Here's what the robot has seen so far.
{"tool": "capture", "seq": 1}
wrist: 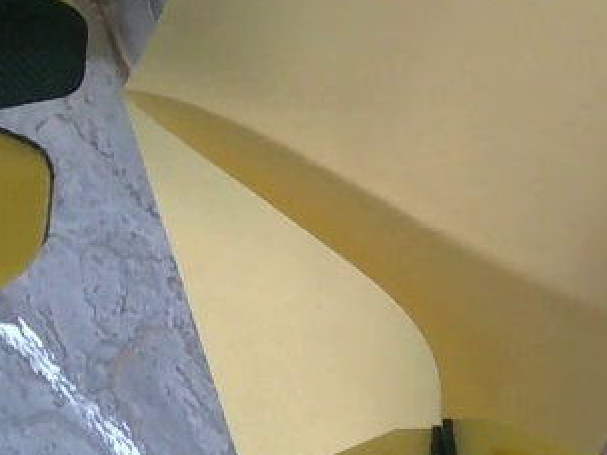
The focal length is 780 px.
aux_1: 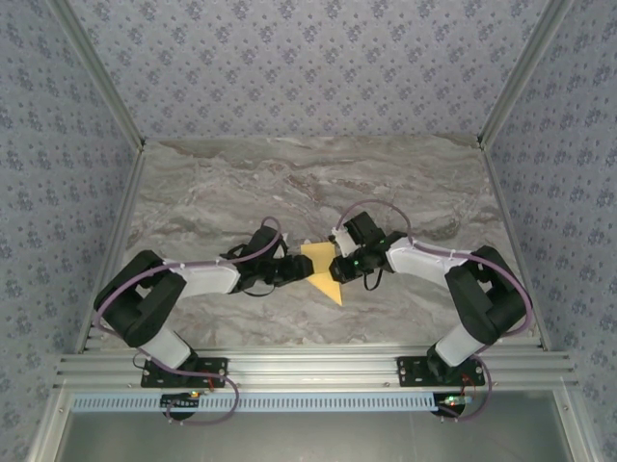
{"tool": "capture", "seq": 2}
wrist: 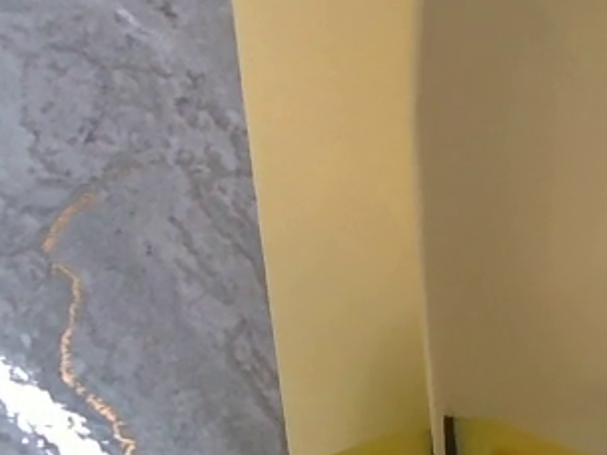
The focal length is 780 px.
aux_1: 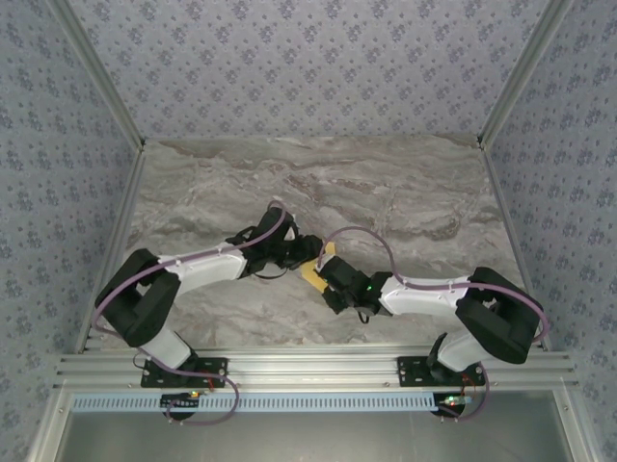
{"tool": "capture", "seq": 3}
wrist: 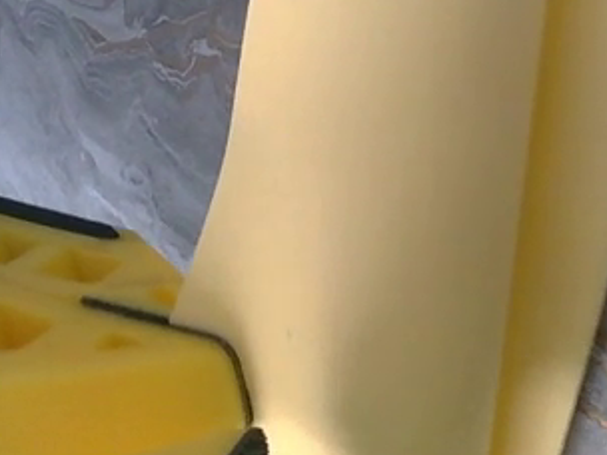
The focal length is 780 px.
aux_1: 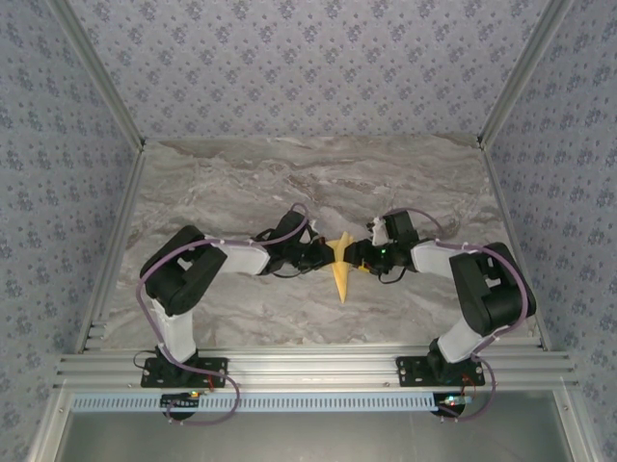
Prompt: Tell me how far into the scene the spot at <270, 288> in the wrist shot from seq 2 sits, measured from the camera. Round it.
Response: 4 inches

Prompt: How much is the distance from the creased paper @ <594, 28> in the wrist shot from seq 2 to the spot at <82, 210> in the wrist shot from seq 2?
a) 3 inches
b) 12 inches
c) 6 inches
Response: a) 3 inches

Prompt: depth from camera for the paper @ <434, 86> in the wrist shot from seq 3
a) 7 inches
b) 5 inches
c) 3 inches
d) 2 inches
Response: c) 3 inches

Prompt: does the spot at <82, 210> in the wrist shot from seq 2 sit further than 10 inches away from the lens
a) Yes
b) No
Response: b) No

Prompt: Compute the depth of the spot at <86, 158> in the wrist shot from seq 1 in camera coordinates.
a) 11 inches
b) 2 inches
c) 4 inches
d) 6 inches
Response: d) 6 inches

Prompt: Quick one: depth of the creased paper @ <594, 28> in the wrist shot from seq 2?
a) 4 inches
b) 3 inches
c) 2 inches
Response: a) 4 inches

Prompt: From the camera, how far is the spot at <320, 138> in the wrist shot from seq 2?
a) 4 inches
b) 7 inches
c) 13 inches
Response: a) 4 inches

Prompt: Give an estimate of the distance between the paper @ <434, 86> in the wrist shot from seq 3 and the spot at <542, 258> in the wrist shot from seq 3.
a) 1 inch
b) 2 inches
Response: a) 1 inch

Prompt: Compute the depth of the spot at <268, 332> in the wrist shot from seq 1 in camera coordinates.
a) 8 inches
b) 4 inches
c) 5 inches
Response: c) 5 inches

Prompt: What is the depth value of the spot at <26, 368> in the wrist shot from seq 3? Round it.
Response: 4 inches

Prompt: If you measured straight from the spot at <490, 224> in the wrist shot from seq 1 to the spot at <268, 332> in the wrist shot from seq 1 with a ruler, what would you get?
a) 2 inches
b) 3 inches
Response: a) 2 inches

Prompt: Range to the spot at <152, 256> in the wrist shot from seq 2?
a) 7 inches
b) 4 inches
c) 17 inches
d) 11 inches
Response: b) 4 inches

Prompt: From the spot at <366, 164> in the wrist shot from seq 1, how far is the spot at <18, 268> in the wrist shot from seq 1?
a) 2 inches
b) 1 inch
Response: a) 2 inches

